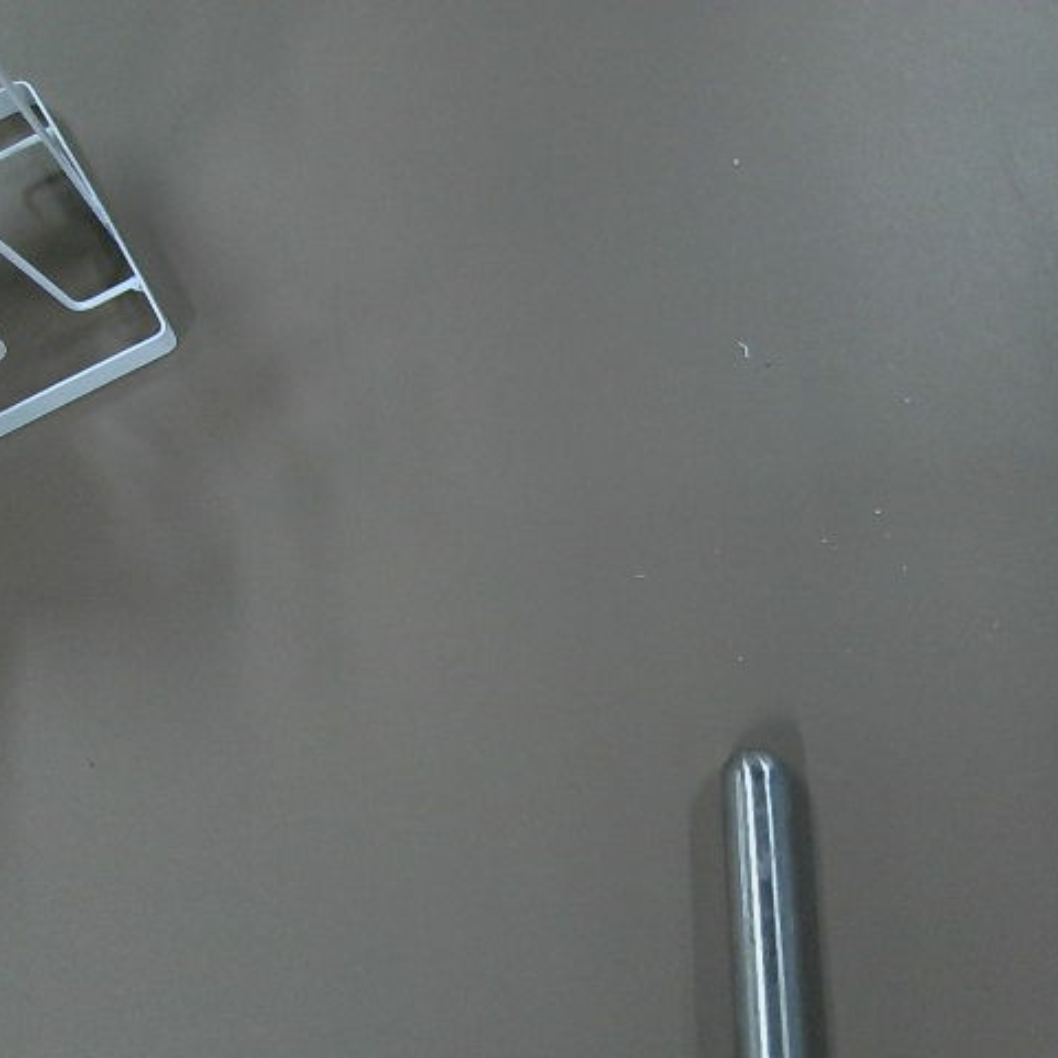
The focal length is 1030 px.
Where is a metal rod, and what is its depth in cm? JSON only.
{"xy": [759, 781], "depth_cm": 36.5}
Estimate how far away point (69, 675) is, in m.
0.37
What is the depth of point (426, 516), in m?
0.39
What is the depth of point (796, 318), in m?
0.42
